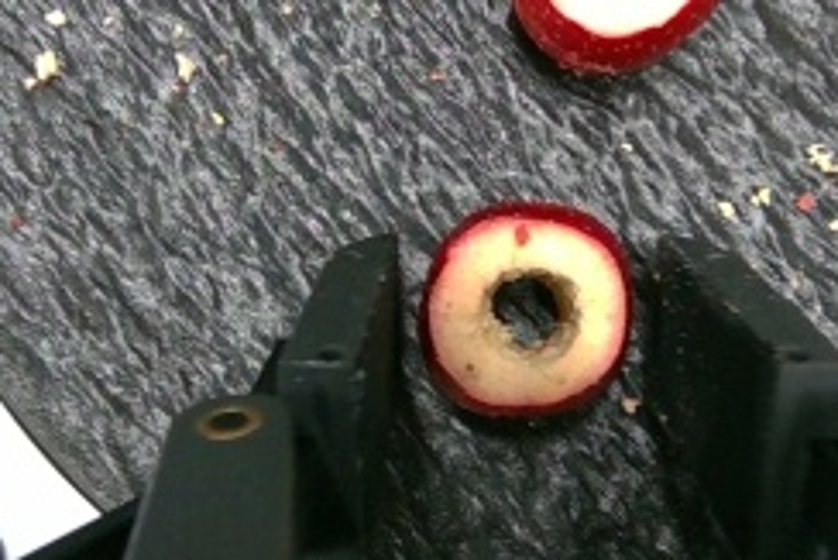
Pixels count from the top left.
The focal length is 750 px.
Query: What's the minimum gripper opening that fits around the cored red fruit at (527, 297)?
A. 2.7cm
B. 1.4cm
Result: A
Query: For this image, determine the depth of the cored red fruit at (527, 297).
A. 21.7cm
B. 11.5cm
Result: B
